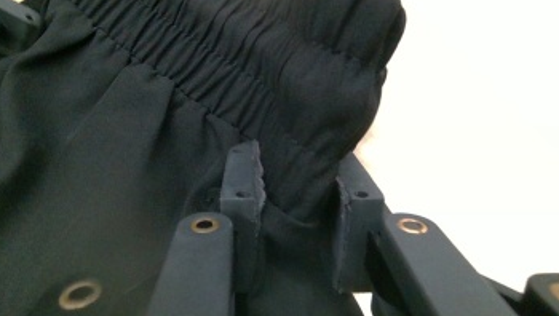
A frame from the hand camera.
1. More than 230 millimeters between the camera and the elastic waistband at (238,31)?
No.
2. Which has the larger distance to the camera, the spot at (492,82) or the spot at (288,94)?
The spot at (492,82) is the more distant one.
3. I want to know how far the spot at (529,165) is from the camera.
Approximately 125 millimeters.
